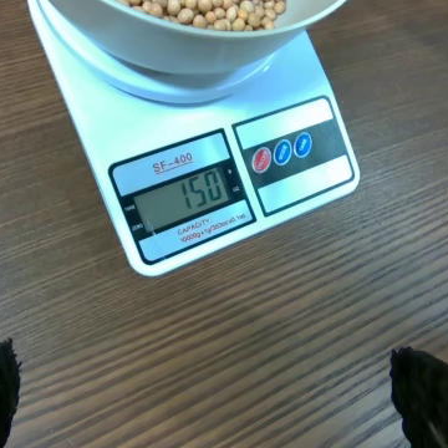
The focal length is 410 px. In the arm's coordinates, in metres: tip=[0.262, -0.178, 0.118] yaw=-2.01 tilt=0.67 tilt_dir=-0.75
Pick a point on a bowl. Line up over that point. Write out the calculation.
Bowl: at (168, 47)
Going straight down, the gripper lands at: (156, 328)
Offset right in the image ~ -0.008 m (measured in the arm's xy plane; from this camera angle, the point appears right of the landing spot)
Offset up in the image ~ 0.110 m
Image right, in the arm's axes = (cos(yaw), sin(yaw)) = (cos(-2.01), sin(-2.01)) = (-0.425, -0.905)
Image up, in the arm's axes = (-sin(yaw), cos(yaw)) = (0.905, -0.425)
Move = offset right * image right + offset up * image up = -0.008 * (-0.425, -0.905) + 0.110 * (0.905, -0.425) = (0.103, -0.040) m
New position = tip + move = (0.262, -0.178) + (0.103, -0.040) = (0.365, -0.218) m
Distance to move = sqrt(0.103**2 + (-0.040)**2) = 0.110 m
Lined up before the move (within 0.02 m)? 0.110 >= 0.02, so no
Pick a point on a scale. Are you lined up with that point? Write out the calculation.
Scale: at (218, 149)
Going straight down, the gripper lands at: (156, 328)
Offset right in the image ~ 0.028 m
Offset up in the image ~ 0.097 m
Image right, in the arm's axes = (cos(yaw), sin(yaw)) = (cos(-2.01), sin(-2.01)) = (-0.425, -0.905)
Image up, in the arm's axes = (-sin(yaw), cos(yaw)) = (0.905, -0.425)
Move = offset right * image right + offset up * image up = 0.028 * (-0.425, -0.905) + 0.097 * (0.905, -0.425) = (0.076, -0.067) m
New position = tip + move = (0.262, -0.178) + (0.076, -0.067) = (0.338, -0.245) m
Distance to move = sqrt(0.076**2 + (-0.067)**2) = 0.101 m
Lined up (within 0.02 m)? 0.101 >= 0.02, so no
